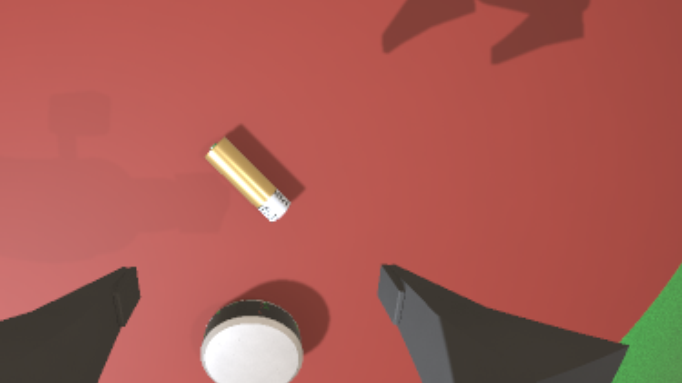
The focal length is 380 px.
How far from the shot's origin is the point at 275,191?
0.901 feet

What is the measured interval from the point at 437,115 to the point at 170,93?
0.695ft

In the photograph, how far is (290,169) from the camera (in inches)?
11.39

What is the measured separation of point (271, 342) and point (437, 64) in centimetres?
25.8

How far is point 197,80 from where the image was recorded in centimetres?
26.0

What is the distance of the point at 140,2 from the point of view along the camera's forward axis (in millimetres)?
236

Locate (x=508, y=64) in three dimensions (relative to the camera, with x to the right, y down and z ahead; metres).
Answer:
(0.154, -0.109, 0.308)

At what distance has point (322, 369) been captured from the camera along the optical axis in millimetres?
339

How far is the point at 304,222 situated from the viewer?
30.1 cm

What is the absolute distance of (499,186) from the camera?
331 millimetres

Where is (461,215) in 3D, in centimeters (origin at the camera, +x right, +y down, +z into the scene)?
(10.7, 2.1, 32.9)

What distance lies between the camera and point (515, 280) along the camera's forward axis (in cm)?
36.1

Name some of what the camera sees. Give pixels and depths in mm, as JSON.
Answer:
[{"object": "can", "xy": [251, 347], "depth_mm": 280}, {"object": "battery", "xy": [248, 180], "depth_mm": 264}]
